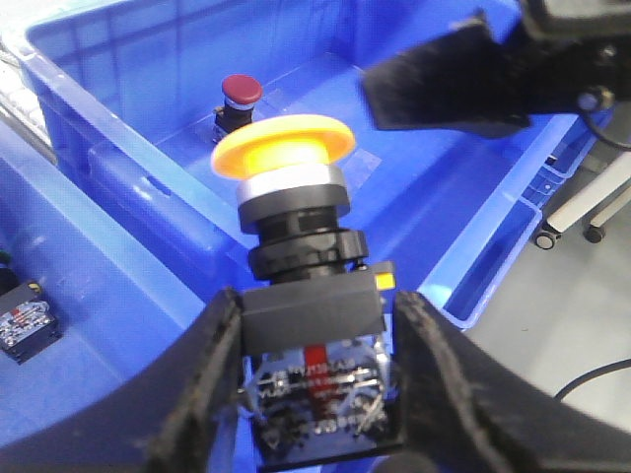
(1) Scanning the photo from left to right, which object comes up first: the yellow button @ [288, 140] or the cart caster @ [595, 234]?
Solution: The yellow button
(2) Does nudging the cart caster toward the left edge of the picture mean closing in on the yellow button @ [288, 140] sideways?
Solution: Yes
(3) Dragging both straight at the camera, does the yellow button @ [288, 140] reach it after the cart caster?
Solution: No
